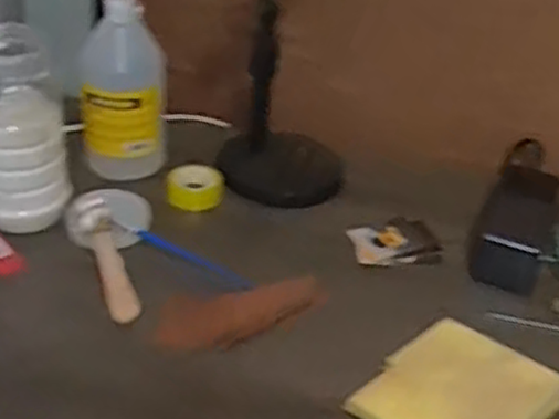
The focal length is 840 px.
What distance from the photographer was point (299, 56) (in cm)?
86.4

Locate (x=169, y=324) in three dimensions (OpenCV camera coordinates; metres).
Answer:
(-0.085, 0.089, 0.656)

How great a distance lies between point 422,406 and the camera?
575 mm

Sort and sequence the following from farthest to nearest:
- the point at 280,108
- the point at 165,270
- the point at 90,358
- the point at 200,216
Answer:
1. the point at 280,108
2. the point at 200,216
3. the point at 165,270
4. the point at 90,358

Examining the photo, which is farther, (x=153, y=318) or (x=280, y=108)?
(x=280, y=108)

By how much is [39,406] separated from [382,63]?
47.9 cm

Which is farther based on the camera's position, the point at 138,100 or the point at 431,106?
the point at 431,106

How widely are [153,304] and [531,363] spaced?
29.4 cm

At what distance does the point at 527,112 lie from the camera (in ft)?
2.905

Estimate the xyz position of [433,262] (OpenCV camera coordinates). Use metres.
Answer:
(0.136, 0.047, 0.740)

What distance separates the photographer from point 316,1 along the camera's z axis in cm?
83.9

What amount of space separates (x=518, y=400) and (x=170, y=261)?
0.299 metres

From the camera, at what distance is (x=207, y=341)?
0.642m

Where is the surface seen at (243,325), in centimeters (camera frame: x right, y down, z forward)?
(-2.8, 9.0, 65.7)

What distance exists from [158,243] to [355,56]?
291mm

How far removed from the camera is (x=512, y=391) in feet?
1.942

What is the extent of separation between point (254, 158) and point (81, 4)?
24.6 cm

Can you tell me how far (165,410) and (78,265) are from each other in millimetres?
169

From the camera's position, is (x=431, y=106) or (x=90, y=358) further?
(x=431, y=106)

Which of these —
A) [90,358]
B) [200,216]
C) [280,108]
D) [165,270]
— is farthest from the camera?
[280,108]

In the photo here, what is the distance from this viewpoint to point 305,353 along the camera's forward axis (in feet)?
2.073

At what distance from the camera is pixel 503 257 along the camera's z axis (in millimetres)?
732

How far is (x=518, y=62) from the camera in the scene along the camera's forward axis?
863mm
